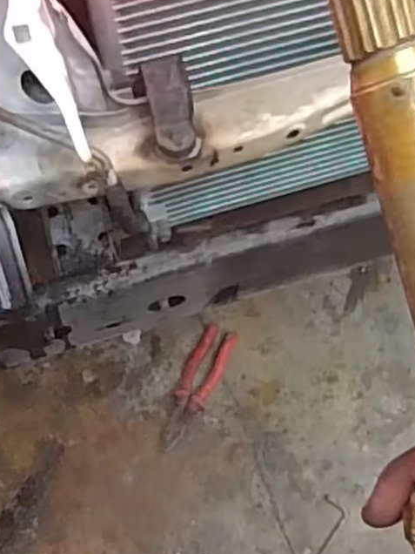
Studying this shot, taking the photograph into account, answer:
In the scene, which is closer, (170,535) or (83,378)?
(170,535)

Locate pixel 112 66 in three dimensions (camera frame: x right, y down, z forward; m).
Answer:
(-0.073, -0.159, 0.552)

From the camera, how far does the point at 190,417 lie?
0.931 m

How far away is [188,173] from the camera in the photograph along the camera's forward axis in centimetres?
55.6

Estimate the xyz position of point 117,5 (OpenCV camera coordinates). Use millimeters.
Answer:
(-63, -188, 512)

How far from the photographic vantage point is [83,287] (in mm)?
584

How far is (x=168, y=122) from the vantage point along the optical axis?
1.715 feet

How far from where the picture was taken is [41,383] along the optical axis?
0.966 meters

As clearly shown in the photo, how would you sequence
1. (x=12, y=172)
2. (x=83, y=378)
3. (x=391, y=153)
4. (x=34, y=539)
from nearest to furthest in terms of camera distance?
(x=391, y=153), (x=12, y=172), (x=34, y=539), (x=83, y=378)

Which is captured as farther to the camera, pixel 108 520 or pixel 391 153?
pixel 108 520

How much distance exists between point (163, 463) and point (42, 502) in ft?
0.562

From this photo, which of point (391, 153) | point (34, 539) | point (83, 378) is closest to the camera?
point (391, 153)

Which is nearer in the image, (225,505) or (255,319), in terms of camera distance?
(225,505)

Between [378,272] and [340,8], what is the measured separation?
33.62 inches

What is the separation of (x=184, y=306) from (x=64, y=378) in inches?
15.06

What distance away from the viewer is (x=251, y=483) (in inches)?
35.50

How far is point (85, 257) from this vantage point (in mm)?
615

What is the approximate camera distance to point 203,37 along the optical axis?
548 mm

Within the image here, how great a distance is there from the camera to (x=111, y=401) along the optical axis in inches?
37.82

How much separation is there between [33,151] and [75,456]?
0.519 m

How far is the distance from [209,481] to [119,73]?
22.06 inches

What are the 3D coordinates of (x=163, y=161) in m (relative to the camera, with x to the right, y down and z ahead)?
(-0.034, -0.087, 0.542)
